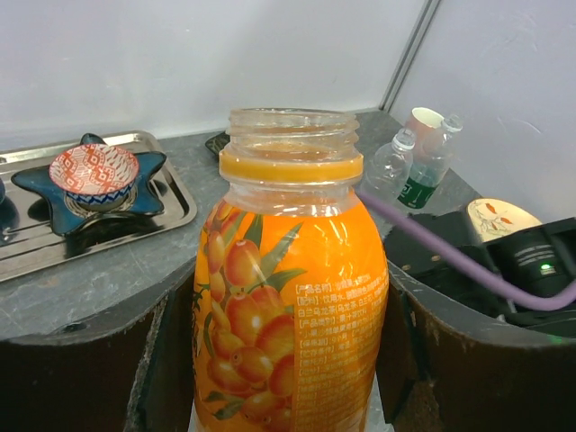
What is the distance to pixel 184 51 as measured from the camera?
0.634 metres

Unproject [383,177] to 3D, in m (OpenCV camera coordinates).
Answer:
(0.138, -0.060, 0.539)

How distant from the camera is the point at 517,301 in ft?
0.797

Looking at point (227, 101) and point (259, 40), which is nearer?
point (259, 40)

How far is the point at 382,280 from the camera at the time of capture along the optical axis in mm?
103

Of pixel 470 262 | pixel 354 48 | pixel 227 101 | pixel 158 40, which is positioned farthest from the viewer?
pixel 354 48

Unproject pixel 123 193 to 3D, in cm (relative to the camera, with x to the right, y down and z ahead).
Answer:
(-25.0, -3.6, 51.8)

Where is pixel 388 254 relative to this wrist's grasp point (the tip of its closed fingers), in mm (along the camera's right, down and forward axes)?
(73, 9, 117)

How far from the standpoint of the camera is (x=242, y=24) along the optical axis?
0.654m

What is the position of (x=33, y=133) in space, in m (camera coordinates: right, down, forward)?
(-0.445, -0.143, 0.597)

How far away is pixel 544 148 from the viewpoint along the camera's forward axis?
0.725m

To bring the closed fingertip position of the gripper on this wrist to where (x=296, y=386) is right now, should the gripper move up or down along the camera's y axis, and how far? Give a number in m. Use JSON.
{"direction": "down", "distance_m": 0.026}

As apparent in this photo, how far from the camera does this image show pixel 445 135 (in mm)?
537

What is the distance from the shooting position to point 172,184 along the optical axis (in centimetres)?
61.6

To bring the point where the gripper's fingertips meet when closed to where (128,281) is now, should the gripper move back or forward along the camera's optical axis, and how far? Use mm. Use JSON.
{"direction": "forward", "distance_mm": 331}

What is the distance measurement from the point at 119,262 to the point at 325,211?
1.573 ft

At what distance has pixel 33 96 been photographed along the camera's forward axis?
1.837 feet

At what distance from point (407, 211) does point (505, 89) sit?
0.388 metres

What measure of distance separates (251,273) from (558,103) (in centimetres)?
83.6

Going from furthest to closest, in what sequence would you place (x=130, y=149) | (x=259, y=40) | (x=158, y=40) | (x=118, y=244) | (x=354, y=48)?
(x=354, y=48), (x=259, y=40), (x=130, y=149), (x=158, y=40), (x=118, y=244)

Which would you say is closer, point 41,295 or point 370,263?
point 370,263

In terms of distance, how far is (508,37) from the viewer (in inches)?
28.74

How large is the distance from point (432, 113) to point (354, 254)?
31.58 inches

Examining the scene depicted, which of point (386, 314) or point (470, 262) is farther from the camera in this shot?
point (470, 262)

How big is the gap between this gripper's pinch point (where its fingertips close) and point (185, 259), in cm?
40.9

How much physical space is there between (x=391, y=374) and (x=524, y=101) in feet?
2.836
